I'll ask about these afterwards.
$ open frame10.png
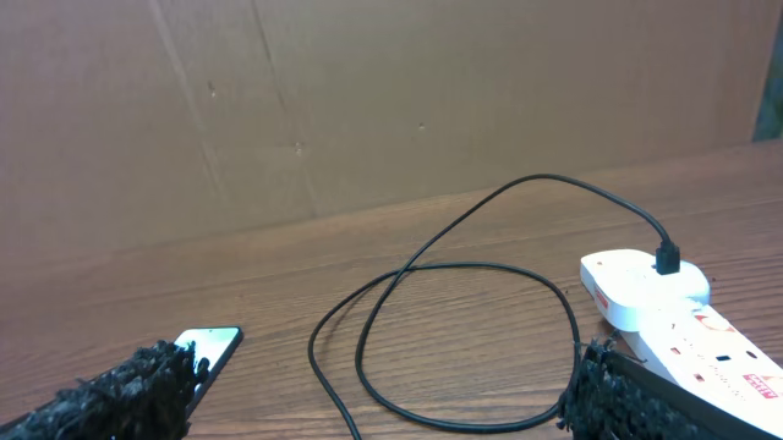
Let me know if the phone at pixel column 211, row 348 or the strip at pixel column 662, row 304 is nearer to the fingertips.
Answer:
the strip
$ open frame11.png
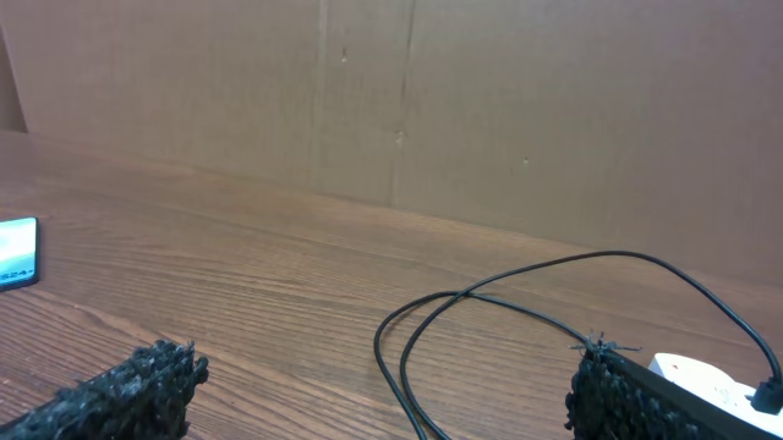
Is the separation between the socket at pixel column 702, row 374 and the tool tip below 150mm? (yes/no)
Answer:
no
